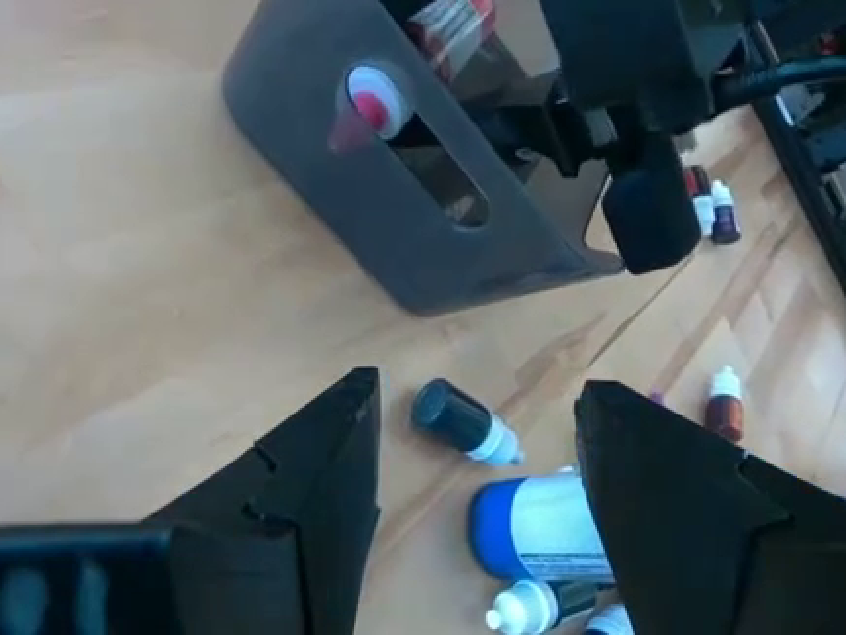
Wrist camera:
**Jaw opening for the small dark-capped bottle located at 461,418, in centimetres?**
The small dark-capped bottle located at 461,418: about 1.9 cm.

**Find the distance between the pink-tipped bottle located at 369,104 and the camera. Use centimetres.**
I'd estimate 17.8 cm.

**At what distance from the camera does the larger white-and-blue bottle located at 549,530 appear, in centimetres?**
That's 20.4 cm.

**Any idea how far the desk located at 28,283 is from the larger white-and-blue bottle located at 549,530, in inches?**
I get 6.6 in.

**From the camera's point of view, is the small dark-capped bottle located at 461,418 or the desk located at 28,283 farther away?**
The small dark-capped bottle, by depth.

